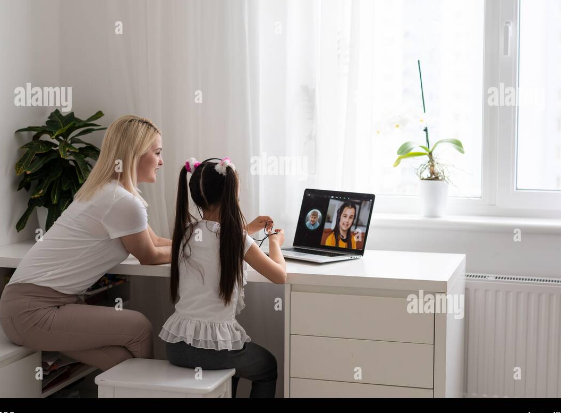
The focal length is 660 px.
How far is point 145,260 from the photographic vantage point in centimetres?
213

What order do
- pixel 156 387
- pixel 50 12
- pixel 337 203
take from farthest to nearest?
1. pixel 50 12
2. pixel 337 203
3. pixel 156 387

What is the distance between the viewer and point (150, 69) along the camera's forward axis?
2.63 m

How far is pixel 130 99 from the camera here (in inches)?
105

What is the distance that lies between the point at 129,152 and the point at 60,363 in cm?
82

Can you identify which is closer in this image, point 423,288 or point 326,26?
point 423,288

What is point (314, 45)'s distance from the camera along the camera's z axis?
245 cm

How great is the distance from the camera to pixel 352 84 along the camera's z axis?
8.04 ft

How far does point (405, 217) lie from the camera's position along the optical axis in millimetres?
2591

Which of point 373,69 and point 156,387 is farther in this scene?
point 373,69

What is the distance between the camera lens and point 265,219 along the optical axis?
224 cm

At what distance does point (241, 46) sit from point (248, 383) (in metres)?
1.35

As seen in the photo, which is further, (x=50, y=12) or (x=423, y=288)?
(x=50, y=12)

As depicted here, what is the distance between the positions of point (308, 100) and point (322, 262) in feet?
2.19

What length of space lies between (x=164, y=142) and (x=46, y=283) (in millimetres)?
790

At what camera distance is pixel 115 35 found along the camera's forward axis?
8.80 ft

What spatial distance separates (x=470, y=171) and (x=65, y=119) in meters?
1.63

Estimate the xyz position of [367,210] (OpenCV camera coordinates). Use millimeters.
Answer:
(297, 14, 2261)

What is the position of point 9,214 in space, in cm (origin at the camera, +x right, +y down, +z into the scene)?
(-106, 3, 260)

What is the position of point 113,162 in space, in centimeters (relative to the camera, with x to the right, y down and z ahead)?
(-54, -14, 212)

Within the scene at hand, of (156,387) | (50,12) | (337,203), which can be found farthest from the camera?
(50,12)

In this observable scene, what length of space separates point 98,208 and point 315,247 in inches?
29.8

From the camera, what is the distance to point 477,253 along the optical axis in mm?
2509
